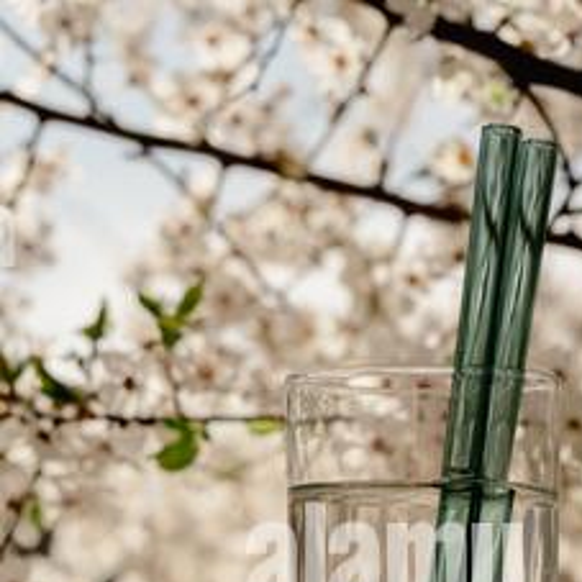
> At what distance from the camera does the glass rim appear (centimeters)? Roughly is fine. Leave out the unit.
58
